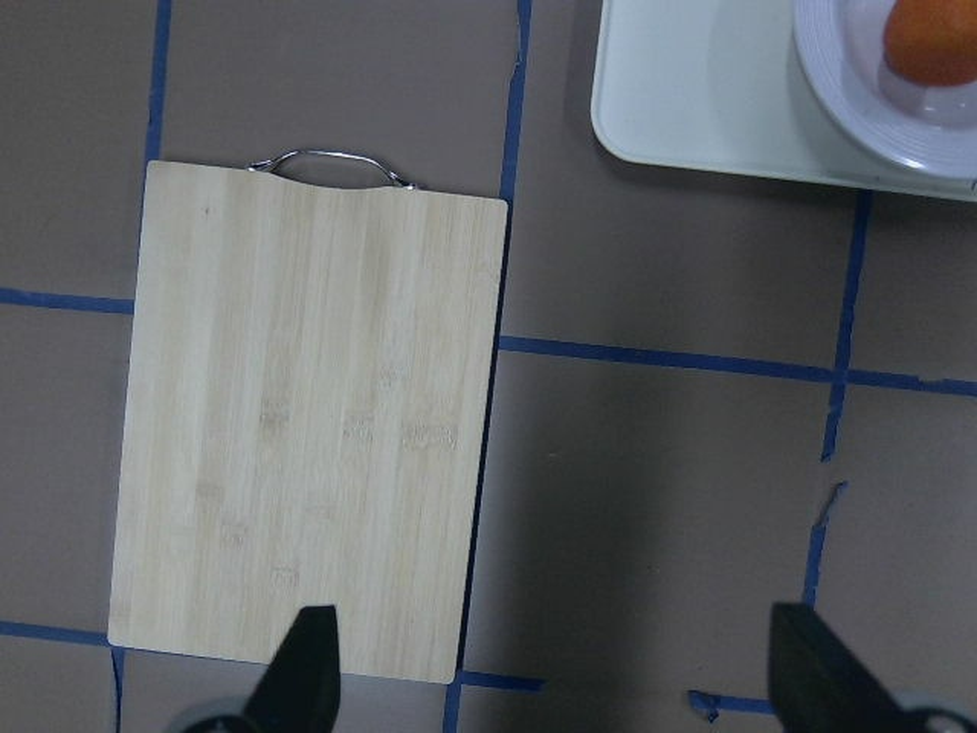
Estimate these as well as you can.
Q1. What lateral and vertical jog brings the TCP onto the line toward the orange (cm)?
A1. That's 24.9 centimetres right and 22.8 centimetres up.

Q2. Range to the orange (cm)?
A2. 41.7 centimetres from the camera.

